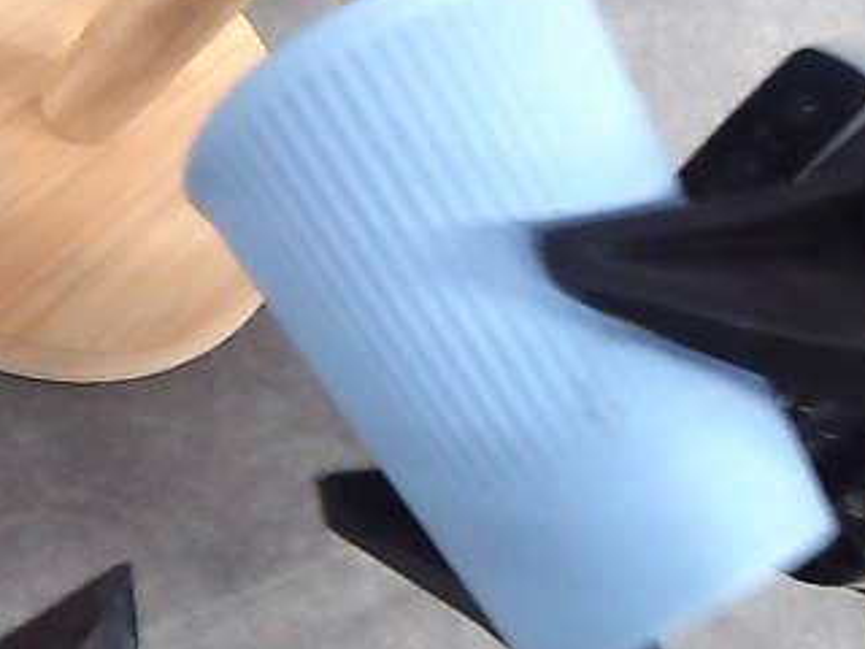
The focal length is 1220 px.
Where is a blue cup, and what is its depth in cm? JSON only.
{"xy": [609, 482], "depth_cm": 18.8}
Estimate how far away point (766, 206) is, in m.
0.19
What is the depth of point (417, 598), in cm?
37.8
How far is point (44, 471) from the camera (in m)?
0.32
